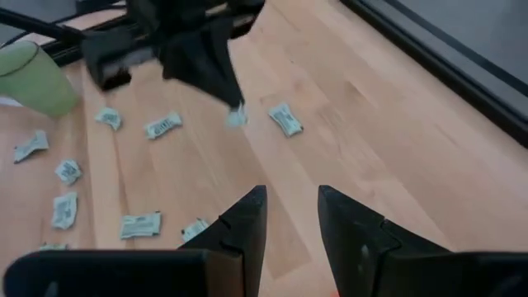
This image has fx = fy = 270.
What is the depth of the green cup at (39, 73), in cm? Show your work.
Physical span ~ 9.1 cm
Edge pixels: (24, 105), (48, 55)
Span in pixels = sqrt((48 - 24)**2 + (105 - 55)**2) = 55 px
Depth = focal length * physical span / span in pixels = 270 * 9.1 / 55 = 44.7 cm
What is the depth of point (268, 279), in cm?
28.9
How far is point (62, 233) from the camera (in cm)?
35.0
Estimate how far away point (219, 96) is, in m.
0.250
